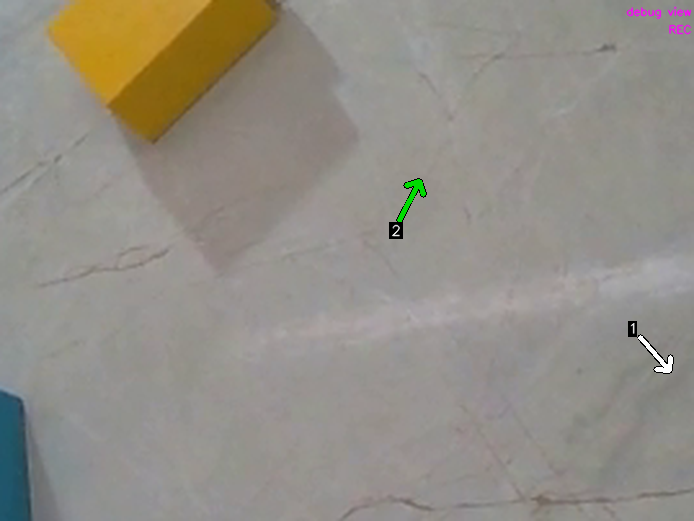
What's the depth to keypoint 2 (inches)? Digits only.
7.5
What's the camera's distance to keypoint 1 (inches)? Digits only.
6.1
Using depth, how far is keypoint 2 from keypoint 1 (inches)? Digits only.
2.4
